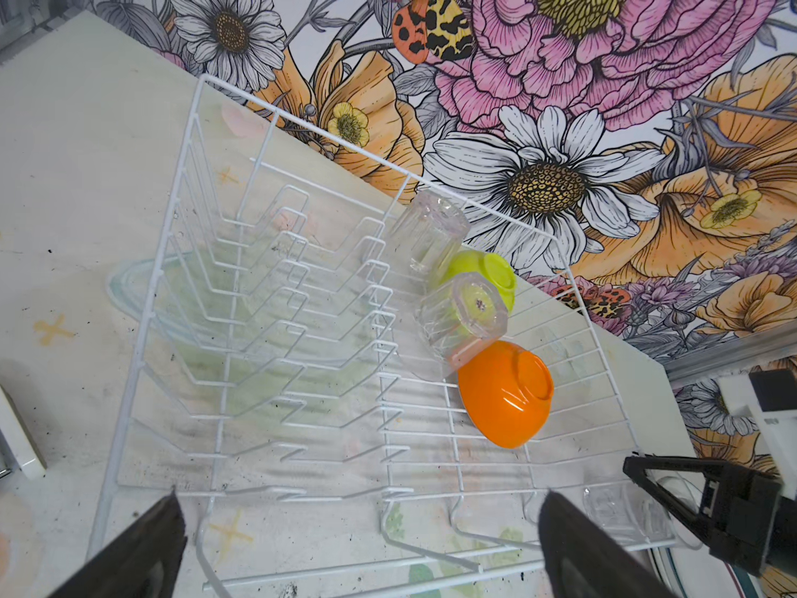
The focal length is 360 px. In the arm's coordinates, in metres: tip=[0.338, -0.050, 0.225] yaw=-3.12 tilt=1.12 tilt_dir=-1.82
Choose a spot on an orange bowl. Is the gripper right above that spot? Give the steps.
Orange bowl: pixel (503, 380)
Spot straight below the gripper: (208, 552)
Gap right in the image ≈ 0.242 m
Gap up in the image ≈ 0.138 m
Image right, in the arm's axes = (cos(yaw), sin(yaw)) = (cos(-3.12), sin(-3.12)) = (-1.000, -0.022)
Image up, in the arm's axes = (-sin(yaw), cos(yaw)) = (0.022, -1.000)
Move = gap right × image right + gap up × image up = 0.242 × (-1.000, -0.022) + 0.138 × (0.022, -1.000) = (-0.239, -0.143) m
Target = tip + move = (0.338, -0.050) + (-0.239, -0.143) = (0.099, -0.193) m
Length of the move = √((-0.239)² + (-0.143)²) = 0.279 m
Lined up (within 0.02 m)? 0.279 ≥ 0.02, so no
